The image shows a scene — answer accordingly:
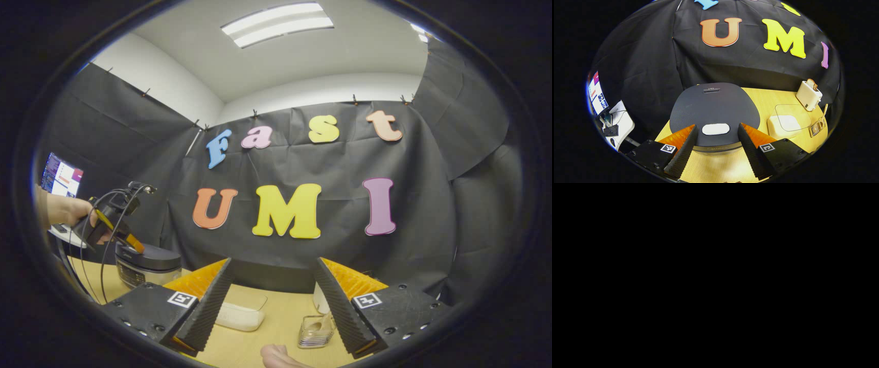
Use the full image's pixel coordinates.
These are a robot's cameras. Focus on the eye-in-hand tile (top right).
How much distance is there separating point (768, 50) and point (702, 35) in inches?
18.24

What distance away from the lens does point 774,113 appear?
1.014 ft

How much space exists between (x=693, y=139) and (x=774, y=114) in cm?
37.6

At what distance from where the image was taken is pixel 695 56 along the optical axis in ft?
1.887

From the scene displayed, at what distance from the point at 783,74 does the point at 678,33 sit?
0.891m

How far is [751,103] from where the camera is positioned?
0.195 meters

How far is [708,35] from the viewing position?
18.40 inches

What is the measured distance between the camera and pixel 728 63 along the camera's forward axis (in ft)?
1.774

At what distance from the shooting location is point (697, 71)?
2.175 ft

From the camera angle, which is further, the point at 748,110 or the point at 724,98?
the point at 724,98

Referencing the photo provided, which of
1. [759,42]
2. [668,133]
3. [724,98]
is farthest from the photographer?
[759,42]

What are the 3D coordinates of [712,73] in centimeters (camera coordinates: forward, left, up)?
(62.6, 3.0, 15.2)

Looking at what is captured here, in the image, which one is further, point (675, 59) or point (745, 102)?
point (675, 59)

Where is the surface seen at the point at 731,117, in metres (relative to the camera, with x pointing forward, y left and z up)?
(0.164, -0.031, -0.059)

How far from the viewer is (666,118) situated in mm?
757

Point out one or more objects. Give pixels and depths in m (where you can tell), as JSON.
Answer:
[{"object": "chopstick holder", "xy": [817, 127]}, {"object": "side desk", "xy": [619, 124]}, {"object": "white toaster", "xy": [809, 95]}, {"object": "rice cooker", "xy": [714, 109], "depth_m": 0.186}, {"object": "white button", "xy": [715, 129], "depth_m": 0.142}]

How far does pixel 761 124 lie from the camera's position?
0.314 metres

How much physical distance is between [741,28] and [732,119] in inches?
22.91
